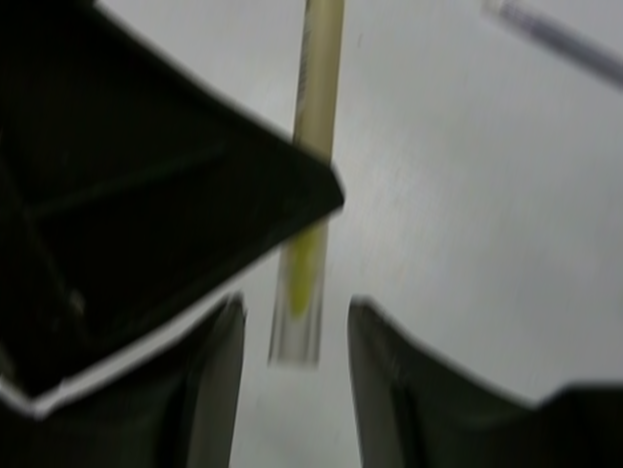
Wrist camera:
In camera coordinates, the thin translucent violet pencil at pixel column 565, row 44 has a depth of 34 cm.
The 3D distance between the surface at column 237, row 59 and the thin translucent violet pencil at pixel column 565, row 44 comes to 22 cm.
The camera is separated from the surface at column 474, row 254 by 32 cm.
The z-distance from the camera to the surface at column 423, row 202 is 33 cm.
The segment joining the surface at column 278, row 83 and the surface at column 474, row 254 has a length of 17 cm.
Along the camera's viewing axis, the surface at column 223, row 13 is 38 cm out.
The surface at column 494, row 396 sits 8 cm from the camera.
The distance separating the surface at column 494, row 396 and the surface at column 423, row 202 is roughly 26 cm.
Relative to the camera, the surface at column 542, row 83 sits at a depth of 34 cm.
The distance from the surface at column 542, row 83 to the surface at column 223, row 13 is 23 cm.
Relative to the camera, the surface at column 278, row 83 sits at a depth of 36 cm.
